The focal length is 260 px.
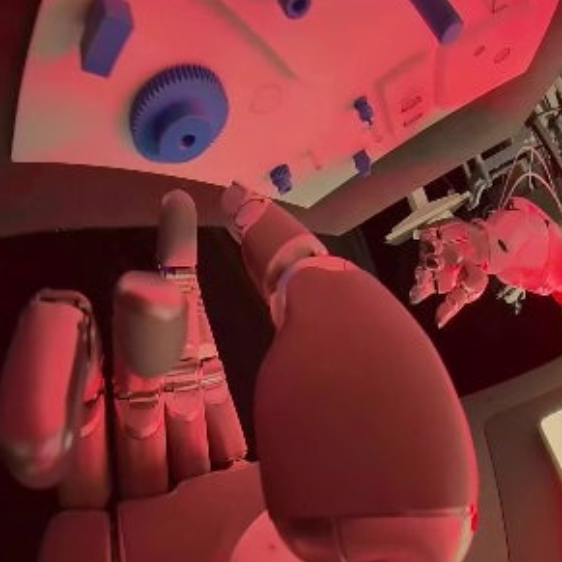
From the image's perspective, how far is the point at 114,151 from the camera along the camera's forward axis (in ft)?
0.47

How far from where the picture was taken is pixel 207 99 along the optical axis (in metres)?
0.13

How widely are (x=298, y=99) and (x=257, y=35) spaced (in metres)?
0.07

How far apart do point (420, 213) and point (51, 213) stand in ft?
5.85

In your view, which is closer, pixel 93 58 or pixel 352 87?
pixel 93 58

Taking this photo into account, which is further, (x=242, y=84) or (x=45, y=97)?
(x=242, y=84)

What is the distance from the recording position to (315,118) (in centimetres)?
22.3

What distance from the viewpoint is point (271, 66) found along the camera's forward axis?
0.490ft

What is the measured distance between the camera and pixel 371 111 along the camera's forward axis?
21.9 centimetres

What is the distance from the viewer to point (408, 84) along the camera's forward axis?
204 millimetres

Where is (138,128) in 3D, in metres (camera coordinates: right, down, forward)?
(-0.078, -0.071, 0.125)

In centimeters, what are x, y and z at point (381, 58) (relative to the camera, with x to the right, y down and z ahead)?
(8.3, -14.3, 17.7)

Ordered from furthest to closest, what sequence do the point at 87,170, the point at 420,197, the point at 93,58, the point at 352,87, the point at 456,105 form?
the point at 420,197 > the point at 456,105 > the point at 352,87 > the point at 87,170 > the point at 93,58

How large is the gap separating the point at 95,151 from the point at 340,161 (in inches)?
10.93

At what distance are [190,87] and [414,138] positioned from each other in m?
0.34

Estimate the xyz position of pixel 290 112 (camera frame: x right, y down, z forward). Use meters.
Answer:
(0.010, -0.111, 0.201)

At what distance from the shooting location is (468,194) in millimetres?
1322

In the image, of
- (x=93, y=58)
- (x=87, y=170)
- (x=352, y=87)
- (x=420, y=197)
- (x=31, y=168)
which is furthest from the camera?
(x=420, y=197)

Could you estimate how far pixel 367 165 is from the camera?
320 millimetres

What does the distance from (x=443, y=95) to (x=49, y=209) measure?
0.39 metres

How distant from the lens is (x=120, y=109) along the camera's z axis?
121 millimetres

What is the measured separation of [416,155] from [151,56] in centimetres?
44.7
